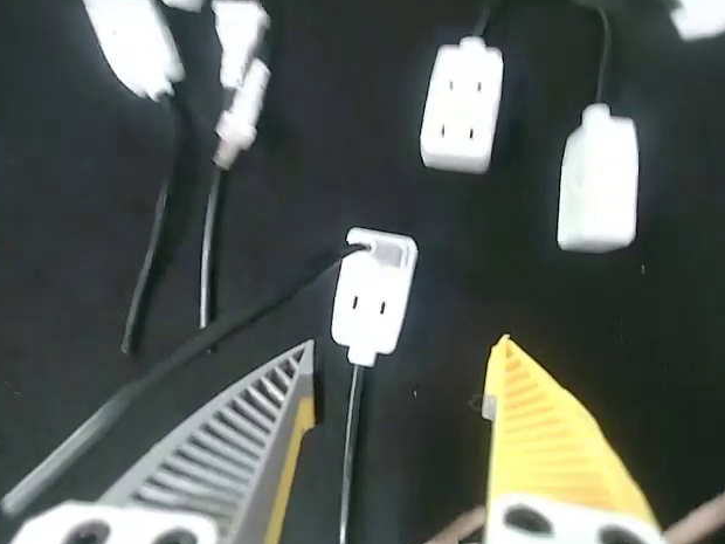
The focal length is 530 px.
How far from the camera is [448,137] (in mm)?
214

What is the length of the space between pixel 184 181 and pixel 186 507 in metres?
0.189

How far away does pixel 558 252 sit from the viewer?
0.226m

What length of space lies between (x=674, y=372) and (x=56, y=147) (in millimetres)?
292

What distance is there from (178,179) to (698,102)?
22.5 cm

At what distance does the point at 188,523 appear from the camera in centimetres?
7.2

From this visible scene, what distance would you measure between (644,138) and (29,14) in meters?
0.289

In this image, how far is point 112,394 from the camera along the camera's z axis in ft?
0.812

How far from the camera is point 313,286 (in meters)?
0.237

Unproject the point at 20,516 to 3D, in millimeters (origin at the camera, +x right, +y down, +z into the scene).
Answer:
(-166, 119, 255)

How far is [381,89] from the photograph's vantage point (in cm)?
23.4

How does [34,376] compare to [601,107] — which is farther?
[34,376]

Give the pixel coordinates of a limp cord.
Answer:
(351, 446)

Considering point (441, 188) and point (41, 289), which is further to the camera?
point (41, 289)

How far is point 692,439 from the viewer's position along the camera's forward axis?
0.722 ft

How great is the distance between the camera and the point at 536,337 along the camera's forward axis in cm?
22.7

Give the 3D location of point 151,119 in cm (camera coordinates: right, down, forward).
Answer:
(-9.9, -7.1, 24.5)
